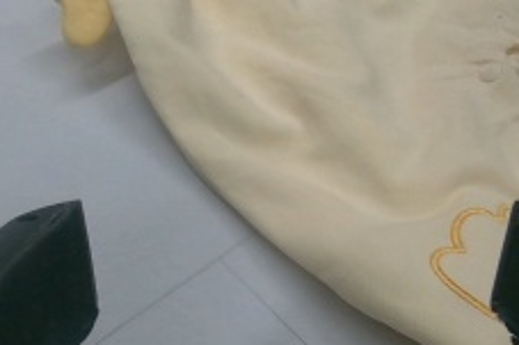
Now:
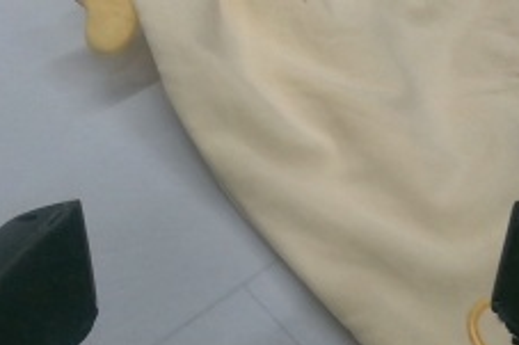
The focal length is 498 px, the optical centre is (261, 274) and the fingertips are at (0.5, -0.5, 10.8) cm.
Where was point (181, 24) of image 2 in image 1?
[154, 18]
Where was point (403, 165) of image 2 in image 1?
[366, 144]
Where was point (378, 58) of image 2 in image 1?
[342, 48]
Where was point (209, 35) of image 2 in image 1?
[181, 28]
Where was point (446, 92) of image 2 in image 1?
[407, 79]
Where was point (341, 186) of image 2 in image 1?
[309, 164]
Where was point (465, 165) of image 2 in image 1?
[423, 144]
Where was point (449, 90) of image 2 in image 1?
[409, 77]
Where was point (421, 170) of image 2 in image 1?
[383, 148]
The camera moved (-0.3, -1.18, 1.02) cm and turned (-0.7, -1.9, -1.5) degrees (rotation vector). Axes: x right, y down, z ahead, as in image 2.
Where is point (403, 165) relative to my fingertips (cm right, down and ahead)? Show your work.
In image 1: (366, 144)
Lens distortion: small
Without the rotation = (366, 144) rotated by (0.7, 1.9, 1.5) degrees = (387, 139)
Disparity in y = 139 − 165 = -26 px
Pixels from centre = 139 − 274 = -135 px
Depth = (focal length × move down − pixels from centre × move ahead) / disparity = (498 × (-1.18) − (-135) × 1.02) / (-26) = (-587.64 − (-137.7)) / (-26) = -449.94 / (-26) = 17.3 cm
Right of the camera = (x − centre x) × depth / focal length = (403 − 261) × 17.3 / 498 = 4.9 cm
Down from the camera = (y − centre y) × depth / focal length = (165 − 274) × 17.3 / 498 = -3.8 cm
From the fingertips = (right, down, depth) − fingertips = (4.9, -3.8, 17.3) − (0.5, -0.5, 10.8) = (4.4, -3.3, 6.5) cm
Between the fingers? no
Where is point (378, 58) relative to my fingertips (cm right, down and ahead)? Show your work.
In image 1: (342, 48)
Lens distortion: small
Without the rotation = (342, 48) rotated by (0.7, 1.9, 1.5) degrees = (366, 42)
Disparity in y = 42 − 58 = -16 px
Pixels from centre = 42 − 274 = -232 px
Depth = (focal length × move down − pixels from centre × move ahead) / disparity = (498 × (-1.18) − (-232) × 1.02) / (-16) = (-587.64 − (-236.64)) / (-16) = -351 / (-16) = 21.9 cm
Right of the camera = (x − centre x) × depth / focal length = (378 − 261) × 21.9 / 498 = 5.1 cm
Down from the camera = (y − centre y) × depth / focal length = (58 − 274) × 21.9 / 498 = -9.5 cm
From the fingertips = (right, down, depth) − fingertips = (5.1, -9.5, 21.9) − (0.5, -0.5, 10.8) = (4.6, -9.0, 11.1) cm
Between the fingers? no
